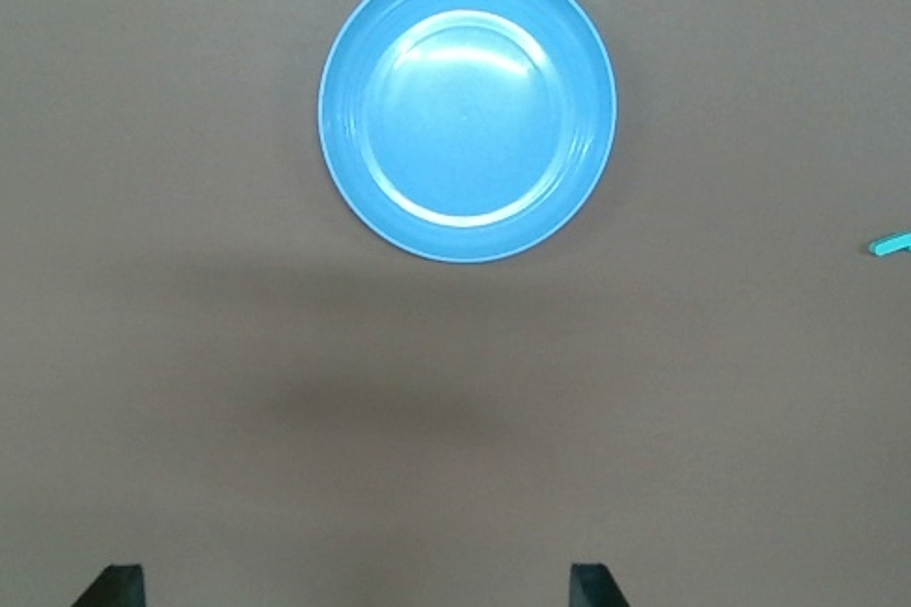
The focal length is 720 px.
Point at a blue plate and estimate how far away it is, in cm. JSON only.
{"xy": [470, 103], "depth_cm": 49.3}
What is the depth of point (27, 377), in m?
0.55
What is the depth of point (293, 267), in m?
0.53
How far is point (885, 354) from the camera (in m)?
0.54
